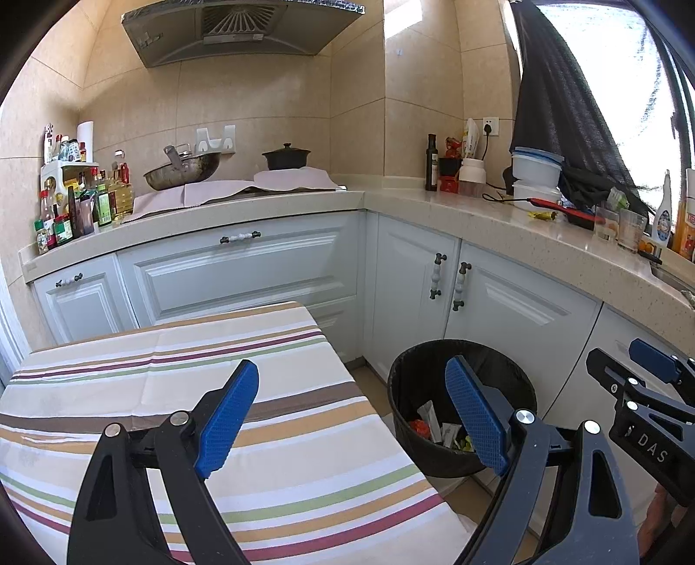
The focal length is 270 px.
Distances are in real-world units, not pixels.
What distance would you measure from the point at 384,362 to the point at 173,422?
0.97 meters

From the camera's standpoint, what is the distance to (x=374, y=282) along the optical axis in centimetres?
92.6

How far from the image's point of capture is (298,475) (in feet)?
0.68

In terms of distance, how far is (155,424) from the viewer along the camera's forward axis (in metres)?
0.23

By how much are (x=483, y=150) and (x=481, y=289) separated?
2.531 ft

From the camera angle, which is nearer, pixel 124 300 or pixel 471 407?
pixel 471 407

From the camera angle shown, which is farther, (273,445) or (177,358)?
(177,358)

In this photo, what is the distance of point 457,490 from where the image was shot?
629 millimetres

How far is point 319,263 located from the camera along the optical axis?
869 millimetres

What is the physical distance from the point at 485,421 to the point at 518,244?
42.7 cm

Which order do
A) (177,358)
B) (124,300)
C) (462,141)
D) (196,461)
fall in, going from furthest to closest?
1. (462,141)
2. (124,300)
3. (177,358)
4. (196,461)

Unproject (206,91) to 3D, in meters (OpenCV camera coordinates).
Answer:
(-0.670, -0.929, 0.830)

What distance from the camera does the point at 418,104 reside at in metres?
0.84

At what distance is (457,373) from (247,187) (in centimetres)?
77.3

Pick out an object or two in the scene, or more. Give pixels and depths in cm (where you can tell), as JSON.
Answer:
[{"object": "bin", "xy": [399, 391]}, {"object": "wok", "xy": [182, 172], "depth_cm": 69.0}, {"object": "striped desk", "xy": [173, 374], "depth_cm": 31.4}, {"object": "pot", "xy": [286, 157], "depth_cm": 90.8}]

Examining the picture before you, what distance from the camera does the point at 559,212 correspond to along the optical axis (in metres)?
0.63

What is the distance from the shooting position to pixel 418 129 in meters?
0.89

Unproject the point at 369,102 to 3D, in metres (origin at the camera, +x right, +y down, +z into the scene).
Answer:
(0.070, -0.756, 0.867)
